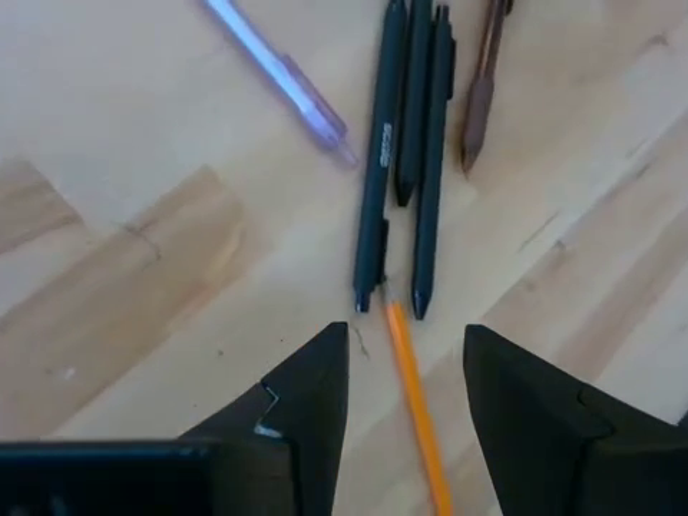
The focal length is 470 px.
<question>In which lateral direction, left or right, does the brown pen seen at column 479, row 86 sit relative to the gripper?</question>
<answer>right</answer>
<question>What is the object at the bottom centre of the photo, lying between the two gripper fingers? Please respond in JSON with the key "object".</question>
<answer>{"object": "orange pencil"}</answer>
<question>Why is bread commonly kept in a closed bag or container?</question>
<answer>Bread is kept in a closed bag or container to prevent it from drying out.</answer>
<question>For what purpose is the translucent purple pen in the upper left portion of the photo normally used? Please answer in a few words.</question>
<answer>Writing on paper</answer>
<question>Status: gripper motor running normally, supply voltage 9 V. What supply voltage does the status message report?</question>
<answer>The reported supply voltage is 9 V.</answer>
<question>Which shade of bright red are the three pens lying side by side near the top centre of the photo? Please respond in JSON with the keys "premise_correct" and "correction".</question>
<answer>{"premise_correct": false, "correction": "The three pens are not red; they are a very dark, nearly black colour."}</answer>
